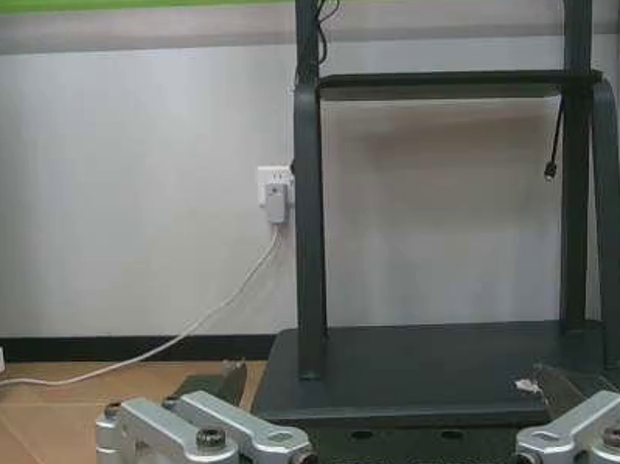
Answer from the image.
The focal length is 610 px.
what's the real distance the spot at [359, 100] to the spot at [227, 320]
Answer in m.
Answer: 0.6 m
How far off is the spot at [348, 186] from the spot at [525, 132]? Answer in m.
Answer: 0.4 m
Depth of the spot at [525, 132] from the viewer? Answer in m.
Answer: 1.3 m
Let me know whether the spot at [348, 186] is farther from the camera than 3 m. True or false?
Answer: false
